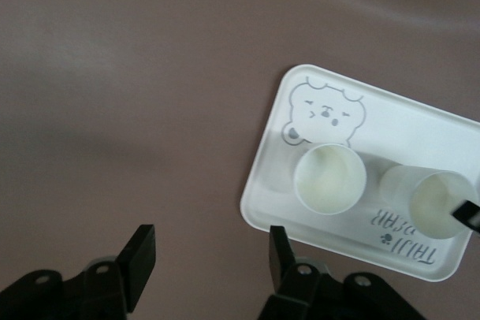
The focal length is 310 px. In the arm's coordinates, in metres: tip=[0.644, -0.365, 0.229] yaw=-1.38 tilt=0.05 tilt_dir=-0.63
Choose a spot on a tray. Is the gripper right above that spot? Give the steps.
Tray: pixel (273, 200)
Where the gripper would land: (216, 171)
Error right in the picture ≈ 0.075 m
Error up in the picture ≈ -0.039 m
Picture right, in the arm's axes = (cos(yaw), sin(yaw)) = (cos(-1.38), sin(-1.38)) = (0.190, -0.982)
Picture up, in the arm's axes = (-sin(yaw), cos(yaw)) = (0.982, 0.190)
Move = error right × picture right + error up × picture up = 0.075 × (0.190, -0.982) + (-0.039) × (0.982, 0.190) = (-0.024, -0.081) m
Target = tip + move = (0.644, -0.365) + (-0.024, -0.081) = (0.620, -0.446) m
Distance to move = √((-0.024)² + (-0.081)²) = 0.084 m
Lined up (within 0.02 m)? 0.084 ≥ 0.02, so no
